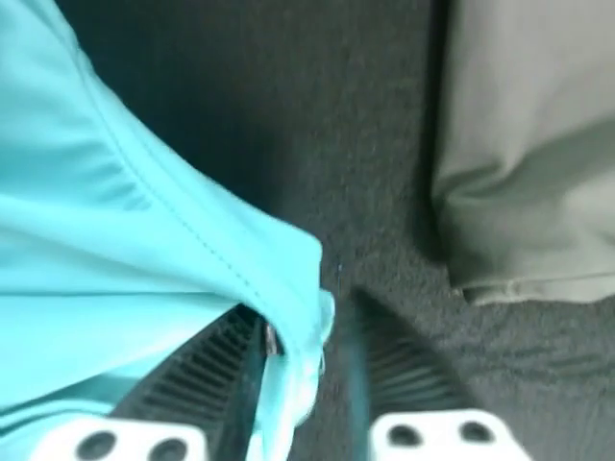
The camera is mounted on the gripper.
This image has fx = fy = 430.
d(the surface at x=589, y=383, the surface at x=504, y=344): 4.4 cm
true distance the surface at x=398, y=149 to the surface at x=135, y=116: 10.3 cm
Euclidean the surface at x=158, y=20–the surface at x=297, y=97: 5.8 cm
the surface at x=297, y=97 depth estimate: 16.8 cm
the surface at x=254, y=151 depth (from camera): 17.1 cm
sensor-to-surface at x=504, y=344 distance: 18.7 cm
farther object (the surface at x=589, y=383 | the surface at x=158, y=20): the surface at x=589, y=383
